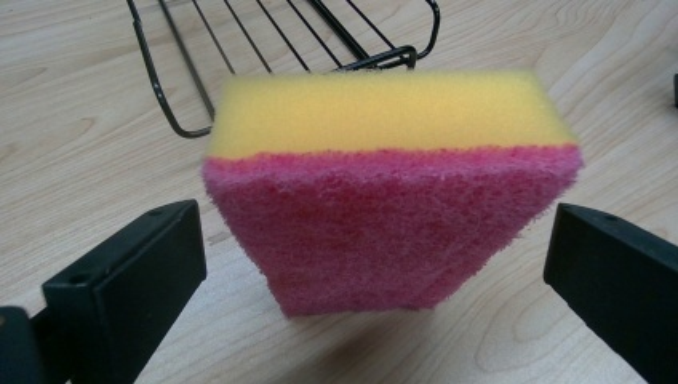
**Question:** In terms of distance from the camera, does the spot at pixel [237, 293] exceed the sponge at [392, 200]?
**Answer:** Yep

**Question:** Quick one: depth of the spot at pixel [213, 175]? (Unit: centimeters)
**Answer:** 5.9 centimeters

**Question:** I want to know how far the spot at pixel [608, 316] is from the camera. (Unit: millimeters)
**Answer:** 74 millimeters

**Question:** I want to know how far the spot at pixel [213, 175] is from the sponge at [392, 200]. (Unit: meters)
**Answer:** 0.032 meters

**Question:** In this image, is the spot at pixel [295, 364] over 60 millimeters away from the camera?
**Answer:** Yep

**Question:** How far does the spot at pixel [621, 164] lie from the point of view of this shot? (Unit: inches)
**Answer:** 7.9 inches

